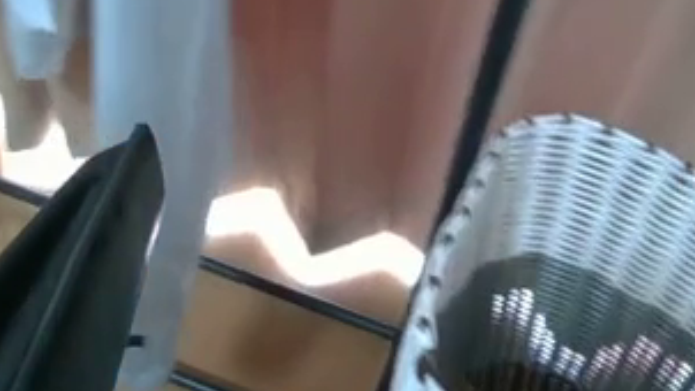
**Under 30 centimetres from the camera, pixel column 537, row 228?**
No.

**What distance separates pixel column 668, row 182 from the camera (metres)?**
0.576 metres.

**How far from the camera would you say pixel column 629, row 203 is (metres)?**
0.607 metres.

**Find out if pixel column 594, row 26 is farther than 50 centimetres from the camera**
Yes.

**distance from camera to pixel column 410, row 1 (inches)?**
28.0 inches.

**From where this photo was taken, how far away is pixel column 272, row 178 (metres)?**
0.988 metres.

